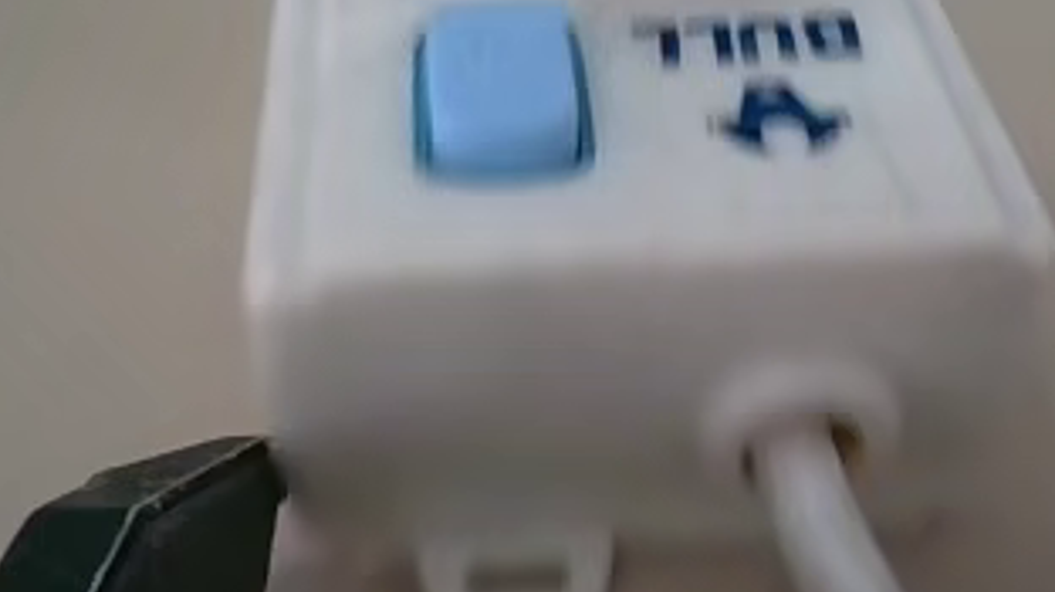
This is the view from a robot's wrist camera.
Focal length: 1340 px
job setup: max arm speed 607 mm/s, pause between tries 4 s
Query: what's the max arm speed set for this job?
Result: the max arm speed is set to 607 mm/s.
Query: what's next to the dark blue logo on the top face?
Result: a light blue switch
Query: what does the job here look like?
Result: it looks like the gripper is working at or near a white power strip, maybe to press its switch.
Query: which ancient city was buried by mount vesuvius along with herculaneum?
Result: pompeii
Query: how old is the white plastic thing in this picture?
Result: can't tell from the photo
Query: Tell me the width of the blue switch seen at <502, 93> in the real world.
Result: Roughly 1.2cm
